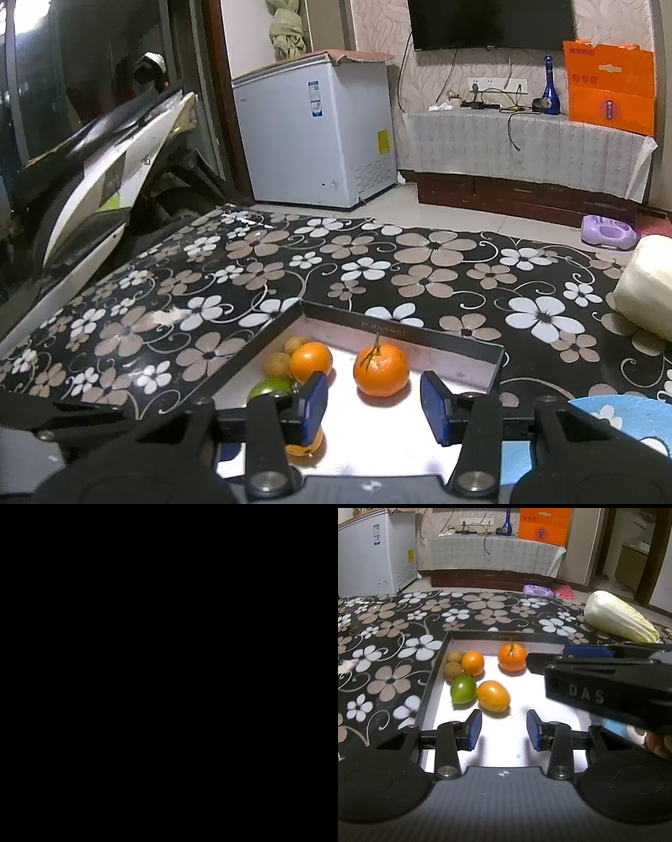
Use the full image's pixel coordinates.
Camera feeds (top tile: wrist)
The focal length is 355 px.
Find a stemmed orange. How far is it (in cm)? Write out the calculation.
Pixel: (381, 370)
Endpoints: (358, 390), (403, 352)
Span in pixels = √((403 − 358)² + (390 − 352)²) = 59 px
Physical span ≈ 4.1 cm
Distance = focal length × physical span ÷ span in pixels = 355 × 4.1 ÷ 59 = 24.7 cm
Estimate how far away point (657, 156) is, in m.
1.318
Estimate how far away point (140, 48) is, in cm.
155.1
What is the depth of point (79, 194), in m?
0.753
